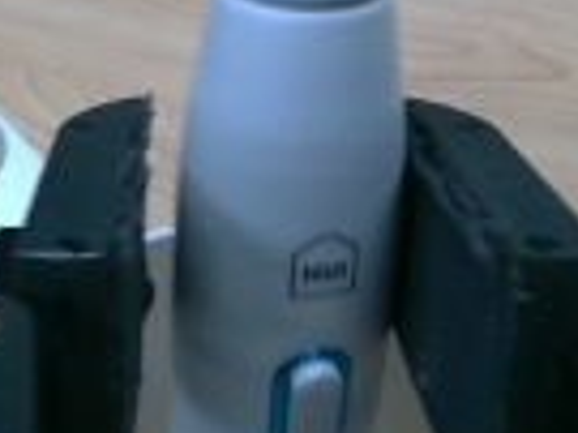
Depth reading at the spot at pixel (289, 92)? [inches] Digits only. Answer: 3.2
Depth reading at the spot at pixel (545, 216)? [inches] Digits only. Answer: 3.2
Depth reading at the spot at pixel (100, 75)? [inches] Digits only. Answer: 11.3
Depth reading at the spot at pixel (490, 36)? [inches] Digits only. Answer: 10.9
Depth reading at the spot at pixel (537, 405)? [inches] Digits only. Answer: 3.1
